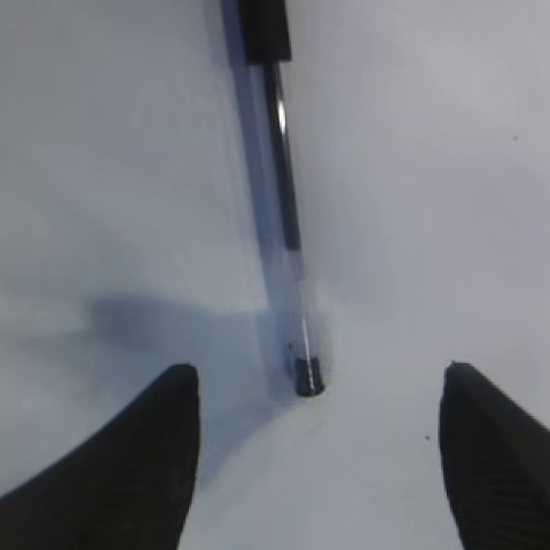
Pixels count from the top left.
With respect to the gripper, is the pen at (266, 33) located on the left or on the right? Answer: left
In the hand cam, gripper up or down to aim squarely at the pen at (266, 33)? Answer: up
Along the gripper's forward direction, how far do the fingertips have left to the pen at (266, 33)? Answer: 3.0 cm
